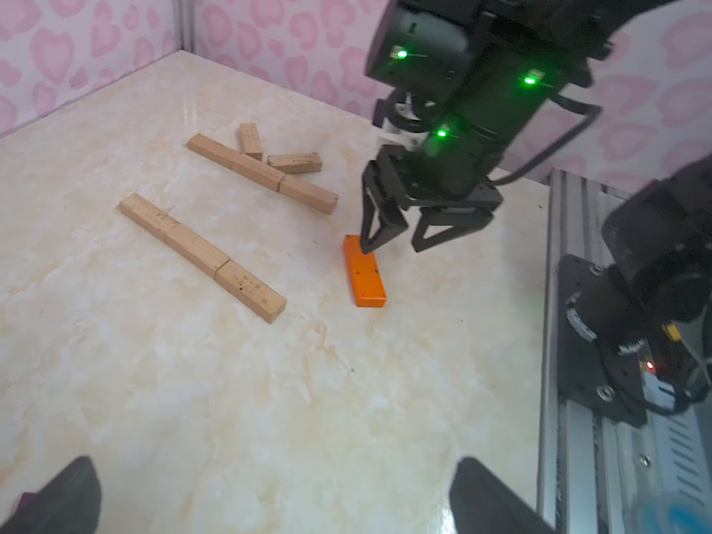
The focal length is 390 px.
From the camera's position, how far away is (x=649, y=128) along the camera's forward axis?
0.66 meters

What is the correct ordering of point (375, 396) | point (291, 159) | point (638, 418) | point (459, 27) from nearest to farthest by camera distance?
point (459, 27), point (375, 396), point (638, 418), point (291, 159)

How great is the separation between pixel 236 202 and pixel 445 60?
0.30m

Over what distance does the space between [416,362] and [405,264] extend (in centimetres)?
12.1

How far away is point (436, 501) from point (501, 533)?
27.0 centimetres

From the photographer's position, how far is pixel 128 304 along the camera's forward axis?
34.4cm

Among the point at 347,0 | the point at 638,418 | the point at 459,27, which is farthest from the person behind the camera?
the point at 347,0

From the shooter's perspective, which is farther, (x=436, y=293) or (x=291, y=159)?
(x=291, y=159)

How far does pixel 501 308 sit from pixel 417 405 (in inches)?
6.58

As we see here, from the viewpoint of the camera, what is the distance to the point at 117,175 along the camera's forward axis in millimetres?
450

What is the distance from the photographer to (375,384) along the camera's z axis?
36.9cm

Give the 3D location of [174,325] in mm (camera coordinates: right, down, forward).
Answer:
(-173, 53, 345)

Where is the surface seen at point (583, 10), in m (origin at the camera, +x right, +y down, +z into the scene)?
(0.118, -0.130, 0.236)

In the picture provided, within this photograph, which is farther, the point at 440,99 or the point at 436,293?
the point at 436,293

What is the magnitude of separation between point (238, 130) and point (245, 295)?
1.029ft

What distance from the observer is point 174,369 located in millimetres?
320

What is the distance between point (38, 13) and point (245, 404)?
580 millimetres

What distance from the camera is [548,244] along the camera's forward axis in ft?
1.89

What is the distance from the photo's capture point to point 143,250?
0.39 meters

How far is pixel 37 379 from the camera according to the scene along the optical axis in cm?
27.8

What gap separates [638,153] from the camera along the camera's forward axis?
0.68 metres

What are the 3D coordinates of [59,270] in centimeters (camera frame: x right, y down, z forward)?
(-30.1, 0.4, 34.4)

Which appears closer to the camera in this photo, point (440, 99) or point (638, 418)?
point (440, 99)
